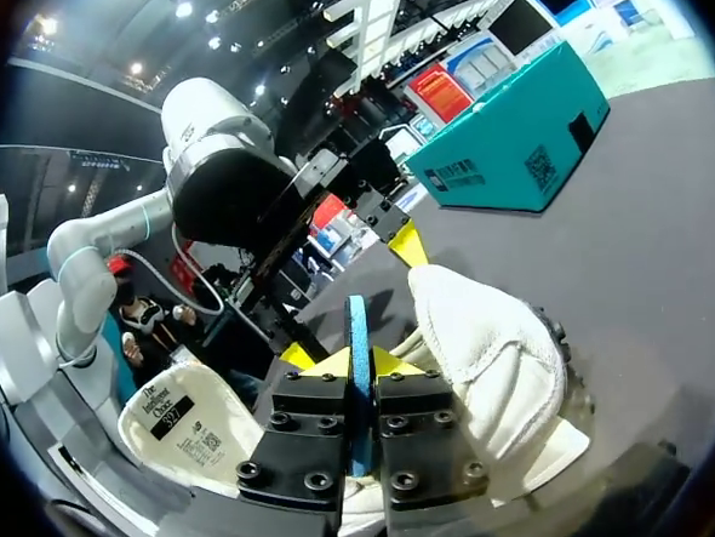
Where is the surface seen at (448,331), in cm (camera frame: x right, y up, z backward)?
(3.2, -2.2, -8.4)

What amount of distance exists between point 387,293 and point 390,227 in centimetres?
31.2

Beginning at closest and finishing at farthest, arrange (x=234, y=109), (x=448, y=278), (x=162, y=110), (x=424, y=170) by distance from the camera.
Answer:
(x=448, y=278) < (x=234, y=109) < (x=162, y=110) < (x=424, y=170)

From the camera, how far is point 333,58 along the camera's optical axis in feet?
16.132

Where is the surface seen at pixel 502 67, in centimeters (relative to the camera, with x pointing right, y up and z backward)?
(383.5, 527.6, -440.6)

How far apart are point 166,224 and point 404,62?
813.1 cm

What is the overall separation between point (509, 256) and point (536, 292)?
0.076 metres

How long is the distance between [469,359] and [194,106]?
0.298 meters

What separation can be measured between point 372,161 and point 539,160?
627.1 cm

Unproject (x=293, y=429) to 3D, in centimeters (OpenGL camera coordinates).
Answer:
(-1.9, -4.9, -6.5)

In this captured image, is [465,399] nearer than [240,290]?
Yes

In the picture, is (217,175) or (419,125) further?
(419,125)

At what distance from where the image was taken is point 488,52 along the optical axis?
435.5 centimetres

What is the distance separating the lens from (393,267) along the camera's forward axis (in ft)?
1.752

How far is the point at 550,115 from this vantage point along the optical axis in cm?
20.8

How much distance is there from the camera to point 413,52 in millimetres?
5563

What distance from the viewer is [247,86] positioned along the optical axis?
4.384 m

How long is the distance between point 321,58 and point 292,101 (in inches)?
54.84

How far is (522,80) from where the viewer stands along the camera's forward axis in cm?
19.6

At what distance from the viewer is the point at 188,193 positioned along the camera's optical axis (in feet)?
0.375

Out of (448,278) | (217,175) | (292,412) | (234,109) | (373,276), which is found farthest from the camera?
(373,276)

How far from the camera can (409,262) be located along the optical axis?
0.463 ft

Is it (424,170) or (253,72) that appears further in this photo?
(253,72)
